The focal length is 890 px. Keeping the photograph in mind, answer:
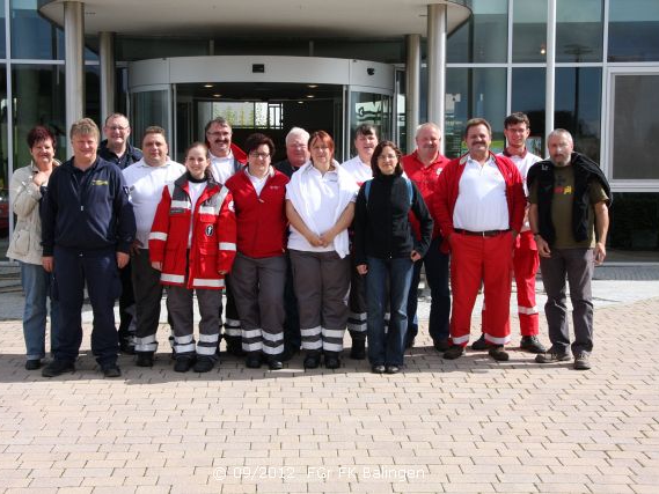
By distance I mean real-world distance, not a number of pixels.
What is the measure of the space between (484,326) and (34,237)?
360cm

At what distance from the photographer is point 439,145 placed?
7.42m

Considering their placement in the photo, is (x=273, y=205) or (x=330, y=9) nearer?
(x=273, y=205)

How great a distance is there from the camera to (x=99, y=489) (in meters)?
4.29

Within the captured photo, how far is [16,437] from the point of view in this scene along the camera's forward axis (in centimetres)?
508

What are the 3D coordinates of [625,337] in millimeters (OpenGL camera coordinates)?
(2649, -807, -8014)

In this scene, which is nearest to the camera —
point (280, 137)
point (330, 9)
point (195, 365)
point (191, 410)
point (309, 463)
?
point (309, 463)

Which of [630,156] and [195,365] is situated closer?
[195,365]

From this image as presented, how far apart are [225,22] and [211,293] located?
6368mm

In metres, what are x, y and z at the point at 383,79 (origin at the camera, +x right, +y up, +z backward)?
(0.78, 2.41, -12.82)

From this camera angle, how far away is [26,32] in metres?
13.3

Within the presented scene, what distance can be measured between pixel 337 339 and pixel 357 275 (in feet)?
1.90

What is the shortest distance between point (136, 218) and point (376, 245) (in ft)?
5.97

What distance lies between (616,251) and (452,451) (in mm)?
9490

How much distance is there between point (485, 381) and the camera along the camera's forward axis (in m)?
6.44

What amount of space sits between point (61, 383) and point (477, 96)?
9.01 m

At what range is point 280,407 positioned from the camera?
570cm

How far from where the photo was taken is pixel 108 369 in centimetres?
645

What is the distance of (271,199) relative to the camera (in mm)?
6620

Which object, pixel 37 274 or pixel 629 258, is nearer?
pixel 37 274

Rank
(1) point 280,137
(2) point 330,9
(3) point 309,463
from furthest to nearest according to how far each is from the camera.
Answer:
(1) point 280,137, (2) point 330,9, (3) point 309,463

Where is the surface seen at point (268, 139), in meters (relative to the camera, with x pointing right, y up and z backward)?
(-0.46, 0.80, -6.67)

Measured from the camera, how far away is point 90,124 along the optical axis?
21.0ft
